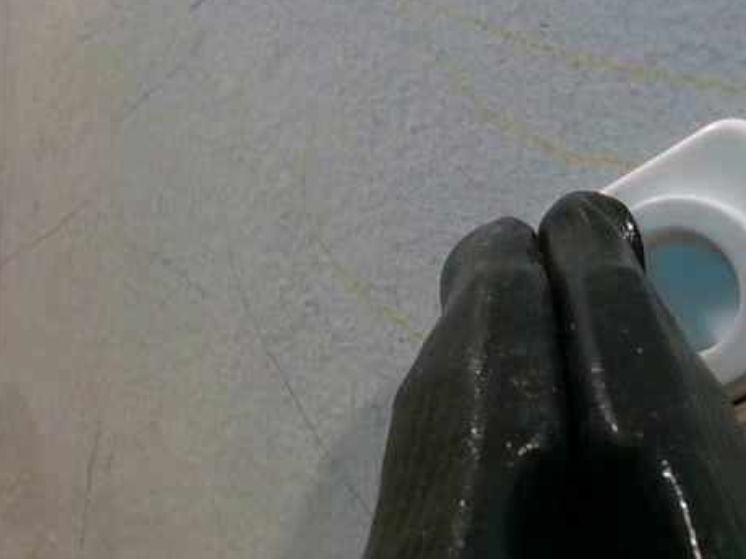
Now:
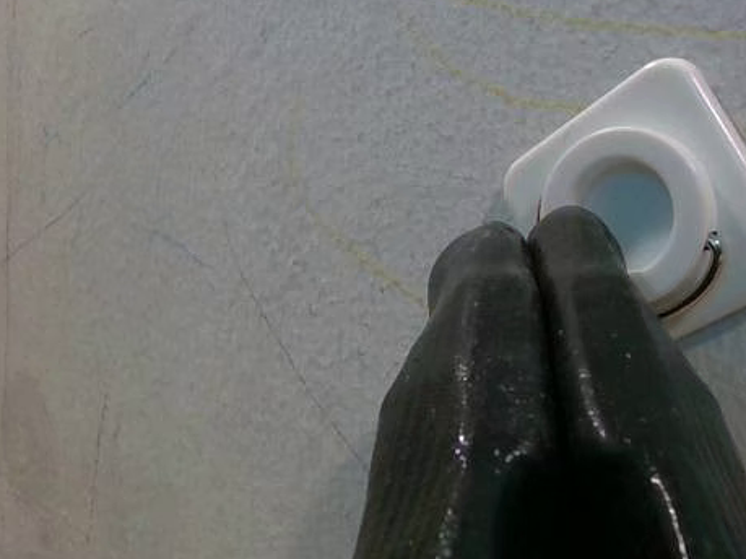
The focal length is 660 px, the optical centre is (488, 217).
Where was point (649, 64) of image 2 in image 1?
[711, 123]
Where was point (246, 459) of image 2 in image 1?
[249, 504]
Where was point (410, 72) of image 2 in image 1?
[438, 109]
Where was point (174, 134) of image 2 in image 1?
[178, 153]
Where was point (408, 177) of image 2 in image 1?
[434, 223]
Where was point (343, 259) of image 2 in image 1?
[360, 304]
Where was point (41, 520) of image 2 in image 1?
[27, 544]
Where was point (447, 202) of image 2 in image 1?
hidden
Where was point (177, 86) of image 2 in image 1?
[182, 103]
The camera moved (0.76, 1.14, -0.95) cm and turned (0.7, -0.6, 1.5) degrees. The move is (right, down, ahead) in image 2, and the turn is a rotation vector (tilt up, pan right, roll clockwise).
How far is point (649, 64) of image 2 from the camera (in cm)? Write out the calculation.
Same point in image 1: (711, 123)
Lens distortion: small
Corrected for the turn = (711, 123) rotated by (-0.7, 0.6, -1.5) degrees = (716, 125)
Parallax in x = 716 - 649 = 67 px
Pixels from centre = 716 - 488 = 228 px
Depth = (focal length · move right - pixels from centre · move ahead) / parallax = (660 · 0.76 - 228 · (-0.95)) / 67 = (501.6 - (-216.6)) / 67 = 718.2 / 67 = 10.7 cm
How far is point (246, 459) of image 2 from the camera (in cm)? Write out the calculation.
Same point in image 1: (249, 504)
Lens distortion: small
Corrected for the turn = (249, 504) rotated by (-0.7, 0.6, -1.5) degrees = (263, 519)
Parallax in y = 519 - 459 = 60 px
Pixels from centre = 519 - 217 = 302 px
Depth = (focal length · move down - pixels from centre · move ahead) / parallax = (660 · 1.14 - 302 · (-0.95)) / 60 = (752.4 - (-286.9)) / 60 = 1039.3 / 60 = 17.3 cm
